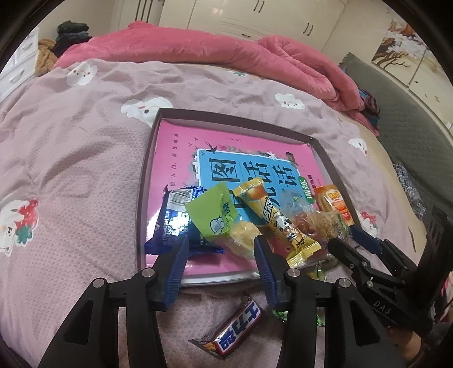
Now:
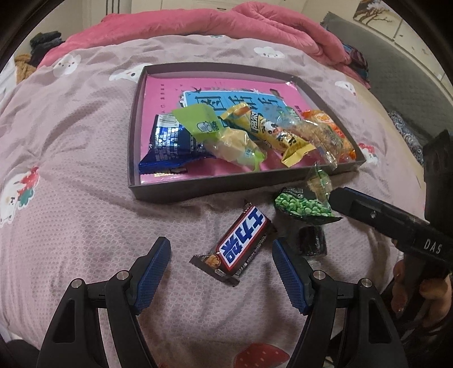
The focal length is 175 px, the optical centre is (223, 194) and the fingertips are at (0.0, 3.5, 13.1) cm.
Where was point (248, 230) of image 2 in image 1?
[243, 323]
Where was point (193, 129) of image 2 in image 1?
[205, 231]
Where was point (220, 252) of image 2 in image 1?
[217, 340]
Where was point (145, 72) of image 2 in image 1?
[160, 115]
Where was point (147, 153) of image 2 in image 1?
[154, 234]
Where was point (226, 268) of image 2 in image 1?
[220, 353]
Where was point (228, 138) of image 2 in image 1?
[239, 236]
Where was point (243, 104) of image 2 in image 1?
[258, 179]
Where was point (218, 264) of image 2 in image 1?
[214, 349]
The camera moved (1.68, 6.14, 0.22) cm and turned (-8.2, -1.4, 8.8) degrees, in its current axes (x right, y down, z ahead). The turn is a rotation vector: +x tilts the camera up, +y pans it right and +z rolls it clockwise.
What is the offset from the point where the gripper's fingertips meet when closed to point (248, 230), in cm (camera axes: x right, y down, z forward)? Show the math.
Same point in image 1: (243, 323)
Lens distortion: too large to triangulate
Estimated depth ≈ 13.2 cm
Right of the camera = (x - centre x) * depth / focal length = (248 - 223) * 13.2 / 175 = 1.9 cm
Down from the camera = (y - centre y) * depth / focal length = (230 - 194) * 13.2 / 175 = 2.7 cm
Offset = (right, down, depth) - fingertips = (1.9, 2.7, 13.2) - (0.0, 3.5, 13.1) = (1.9, -0.8, 0.1) cm
Between the fingers? yes
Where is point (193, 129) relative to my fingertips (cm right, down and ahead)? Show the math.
Same point in image 1: (205, 231)
Lens distortion: small
With the camera's turn undone = (205, 231) rotated by (8.2, 1.4, -8.8) degrees = (213, 207)
Disparity in y = 207 - 129 = 78 px
Pixels from centre = 207 - 194 = 13 px
Depth = (focal length * move down - pixels from centre * move ahead) / disparity = (175 * 6.14 - 13 * 0.22) / 78 = (1074.5 - 2.86) / 78 = 1071.64 / 78 = 13.7 cm
Right of the camera ≈ -2.5 cm
Down from the camera ≈ -5.3 cm
Offset = (right, down, depth) - fingertips = (-2.5, -5.3, 13.7) - (0.0, 3.5, 13.1) = (-2.5, -8.8, 0.6) cm
Between the fingers? no
